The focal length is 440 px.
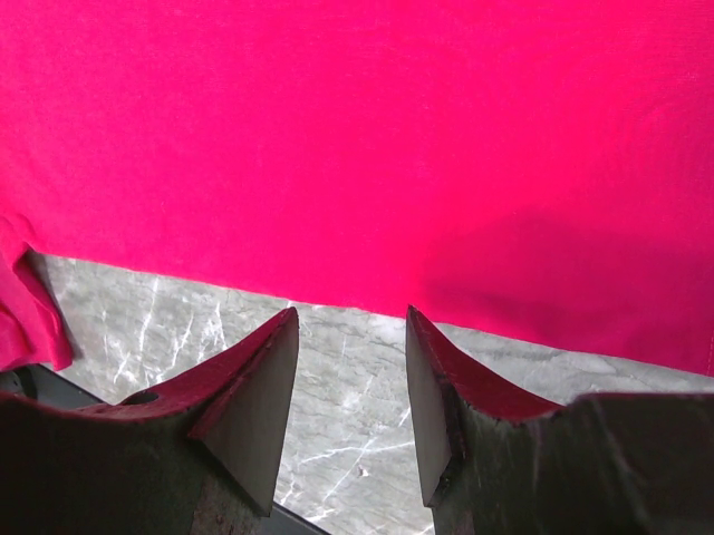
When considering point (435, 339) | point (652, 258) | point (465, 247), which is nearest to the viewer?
point (435, 339)

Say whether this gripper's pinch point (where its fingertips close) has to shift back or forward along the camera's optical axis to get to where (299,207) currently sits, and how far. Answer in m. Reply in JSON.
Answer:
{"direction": "forward", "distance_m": 0.039}

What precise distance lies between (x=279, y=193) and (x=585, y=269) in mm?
123

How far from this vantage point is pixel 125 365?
1.042ft

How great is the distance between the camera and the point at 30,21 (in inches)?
8.58

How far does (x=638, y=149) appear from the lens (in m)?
0.125

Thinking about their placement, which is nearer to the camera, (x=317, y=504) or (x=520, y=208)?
(x=520, y=208)

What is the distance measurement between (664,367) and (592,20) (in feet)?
0.369

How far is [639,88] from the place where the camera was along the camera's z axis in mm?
120

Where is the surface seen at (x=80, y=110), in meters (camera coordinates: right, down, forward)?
(-0.149, -0.081, 0.227)

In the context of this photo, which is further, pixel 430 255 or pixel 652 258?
pixel 430 255

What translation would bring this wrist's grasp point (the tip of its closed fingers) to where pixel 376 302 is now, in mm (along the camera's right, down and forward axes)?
(10, -2, 40)

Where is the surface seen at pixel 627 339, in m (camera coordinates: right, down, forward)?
(0.088, 0.025, 0.146)

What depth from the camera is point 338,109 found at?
0.163 metres

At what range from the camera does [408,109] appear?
0.151 metres

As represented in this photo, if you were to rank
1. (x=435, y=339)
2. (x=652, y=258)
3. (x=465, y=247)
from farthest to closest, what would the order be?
1. (x=465, y=247)
2. (x=652, y=258)
3. (x=435, y=339)

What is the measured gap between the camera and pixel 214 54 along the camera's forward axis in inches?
6.99

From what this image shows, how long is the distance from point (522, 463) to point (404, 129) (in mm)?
128

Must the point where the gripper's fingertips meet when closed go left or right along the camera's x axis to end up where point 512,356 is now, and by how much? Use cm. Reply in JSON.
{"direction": "right", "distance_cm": 6.3}

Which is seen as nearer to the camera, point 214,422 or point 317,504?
point 214,422

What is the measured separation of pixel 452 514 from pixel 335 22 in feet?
0.492

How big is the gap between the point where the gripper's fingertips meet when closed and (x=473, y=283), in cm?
5.0

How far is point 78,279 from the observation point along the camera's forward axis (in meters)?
0.300

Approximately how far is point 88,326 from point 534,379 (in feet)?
1.011

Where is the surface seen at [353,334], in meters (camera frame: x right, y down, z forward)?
(-0.006, 0.033, 0.205)

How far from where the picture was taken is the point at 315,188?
181 millimetres

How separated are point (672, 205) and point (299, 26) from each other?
136 millimetres
